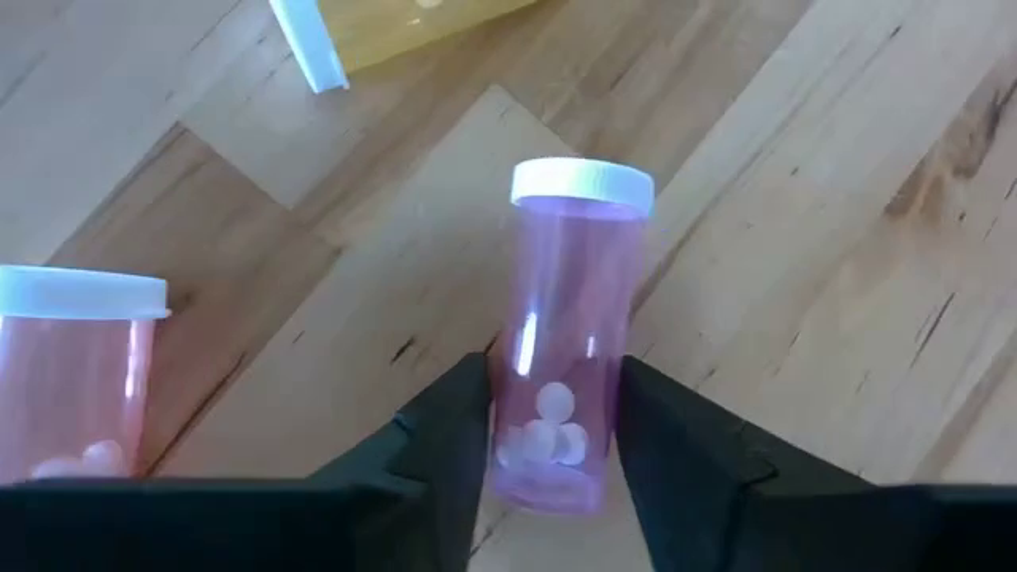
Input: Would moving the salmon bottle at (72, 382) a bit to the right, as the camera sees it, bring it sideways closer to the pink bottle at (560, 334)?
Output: Yes.
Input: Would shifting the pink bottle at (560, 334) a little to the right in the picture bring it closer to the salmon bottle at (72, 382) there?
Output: No.
